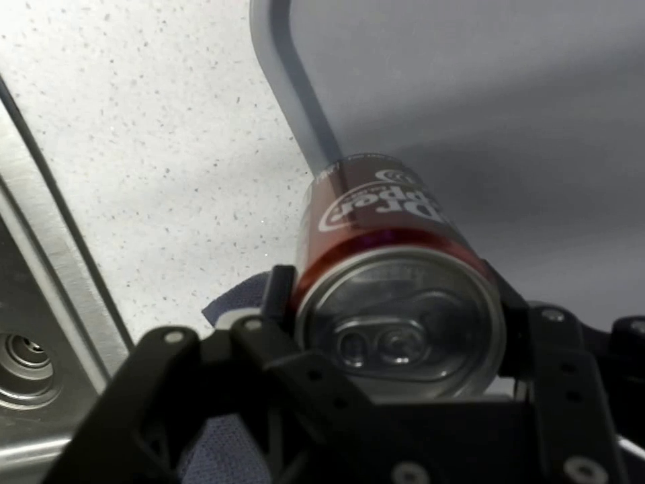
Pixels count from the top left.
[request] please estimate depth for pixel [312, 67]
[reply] ~282 millimetres
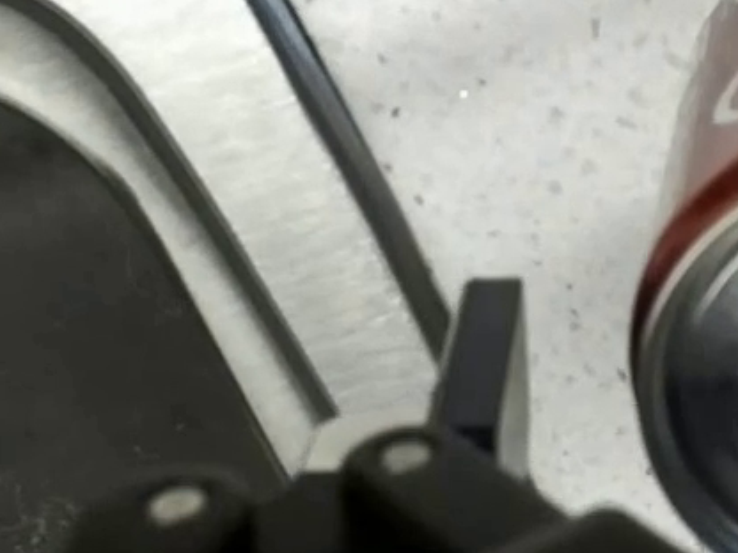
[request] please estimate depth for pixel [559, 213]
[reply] ~233 millimetres
